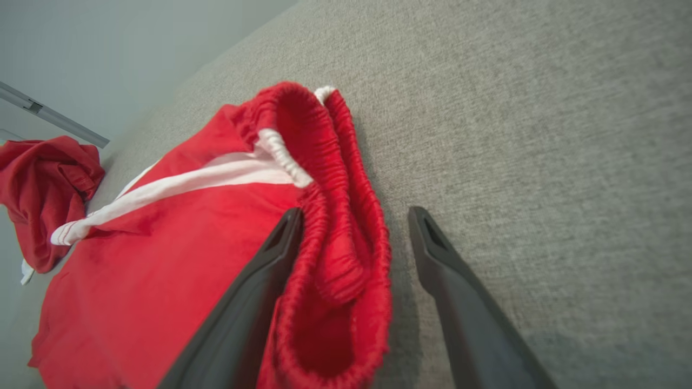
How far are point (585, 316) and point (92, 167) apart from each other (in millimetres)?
439

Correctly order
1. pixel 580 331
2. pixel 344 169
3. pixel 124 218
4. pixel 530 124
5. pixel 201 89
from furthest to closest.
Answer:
pixel 201 89 > pixel 124 218 > pixel 344 169 > pixel 530 124 > pixel 580 331

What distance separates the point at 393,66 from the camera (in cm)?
13.2

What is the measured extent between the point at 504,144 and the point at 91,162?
418 mm

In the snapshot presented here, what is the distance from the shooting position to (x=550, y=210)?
77 millimetres

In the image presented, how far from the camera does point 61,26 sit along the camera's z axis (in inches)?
20.28

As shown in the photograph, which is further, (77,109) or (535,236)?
(77,109)

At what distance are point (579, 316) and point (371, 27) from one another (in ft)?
0.541

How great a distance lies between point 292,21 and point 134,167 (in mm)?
212

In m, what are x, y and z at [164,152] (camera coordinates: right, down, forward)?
(-0.165, -0.037, 0.239)

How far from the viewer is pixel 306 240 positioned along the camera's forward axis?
0.317 feet

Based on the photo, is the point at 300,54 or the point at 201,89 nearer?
the point at 300,54

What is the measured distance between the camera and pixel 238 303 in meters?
0.068

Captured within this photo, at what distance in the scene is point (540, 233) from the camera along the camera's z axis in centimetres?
7.6

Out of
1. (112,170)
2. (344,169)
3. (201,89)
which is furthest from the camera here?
(112,170)

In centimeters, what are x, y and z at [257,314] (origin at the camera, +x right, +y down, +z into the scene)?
(-2.3, 3.1, 6.8)

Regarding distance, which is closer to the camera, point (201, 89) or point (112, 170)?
point (201, 89)

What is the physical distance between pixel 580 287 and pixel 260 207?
12.2 cm

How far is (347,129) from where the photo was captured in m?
0.120

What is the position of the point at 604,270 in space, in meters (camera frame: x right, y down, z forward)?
(0.067, 0.020, 0.067)

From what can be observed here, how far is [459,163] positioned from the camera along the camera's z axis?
0.095m

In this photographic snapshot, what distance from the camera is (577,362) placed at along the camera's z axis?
6.3cm

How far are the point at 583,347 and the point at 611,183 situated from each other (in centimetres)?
4.5
